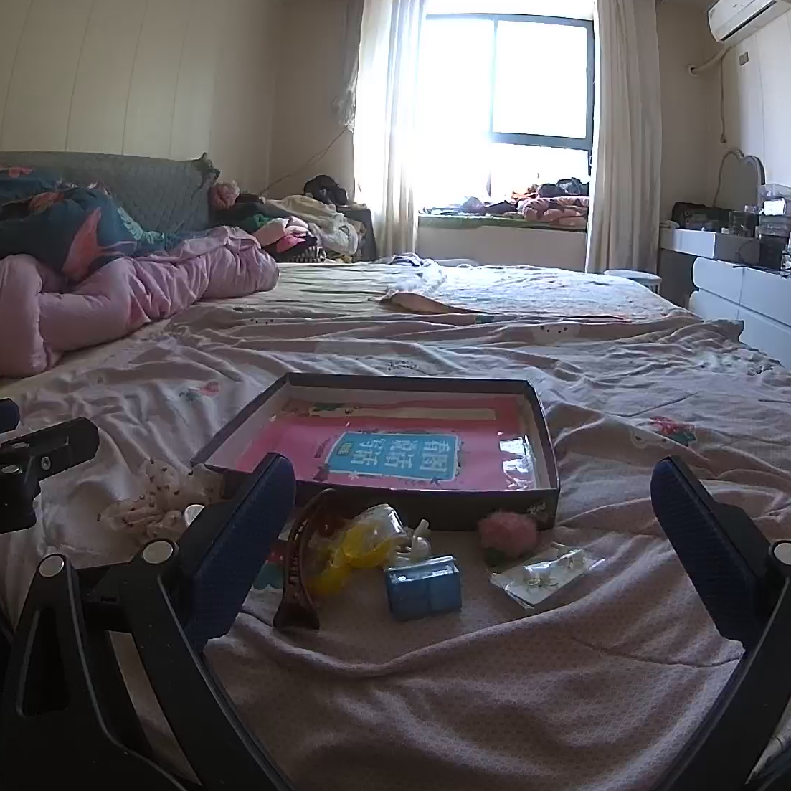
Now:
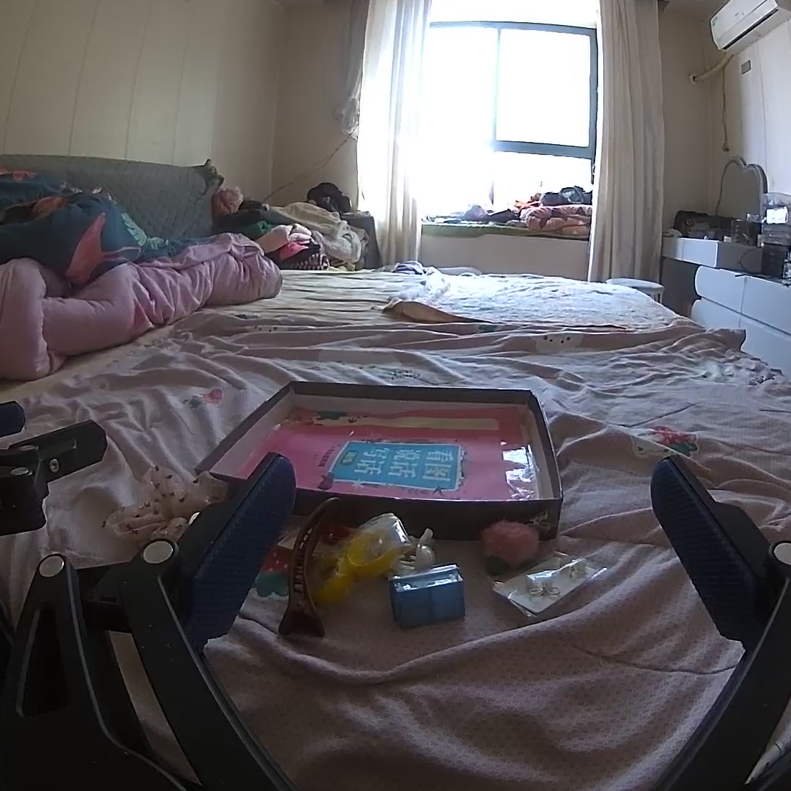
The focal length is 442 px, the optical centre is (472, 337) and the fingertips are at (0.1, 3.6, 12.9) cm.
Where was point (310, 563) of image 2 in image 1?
[305, 554]
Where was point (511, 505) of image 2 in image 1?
[508, 496]
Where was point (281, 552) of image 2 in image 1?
[277, 544]
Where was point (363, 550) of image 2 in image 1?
[358, 541]
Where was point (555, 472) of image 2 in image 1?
[552, 462]
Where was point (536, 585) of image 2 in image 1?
[533, 576]
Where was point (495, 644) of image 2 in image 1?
[494, 636]
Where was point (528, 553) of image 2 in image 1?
[526, 544]
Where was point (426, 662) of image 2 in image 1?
[423, 654]
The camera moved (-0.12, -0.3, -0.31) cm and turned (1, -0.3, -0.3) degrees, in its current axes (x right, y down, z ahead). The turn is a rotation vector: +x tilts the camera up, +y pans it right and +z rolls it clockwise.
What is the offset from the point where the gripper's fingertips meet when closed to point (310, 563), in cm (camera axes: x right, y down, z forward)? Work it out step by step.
In image 1: (305, 554)
Lens distortion: too large to triangulate
Depth ≈ 24.9 cm
Right of the camera ≈ -10.7 cm
Down from the camera ≈ 14.9 cm
Offset = (right, down, depth) - fingertips = (-10.7, 14.9, 24.9) - (0.1, 3.6, 12.9) = (-10.8, 11.3, 12.0) cm
If I closed now, would that point be between the fingertips? no
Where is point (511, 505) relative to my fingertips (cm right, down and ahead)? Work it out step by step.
In image 1: (508, 496)
Lens distortion: small
With the camera's turn undone = (508, 496) rotated by (-1, 0.3, 0.3) degrees = (510, 505)
Disparity in x = 510 - 511 = -1 px, too small to triangulate
Depth ≈ 29.7 cm
Right of the camera ≈ 2.8 cm
Down from the camera ≈ 12.0 cm
Offset = (right, down, depth) - fingertips = (2.8, 12.0, 29.7) - (0.1, 3.6, 12.9) = (2.7, 8.4, 16.8) cm
If I closed now, would that point be between the fingertips? no
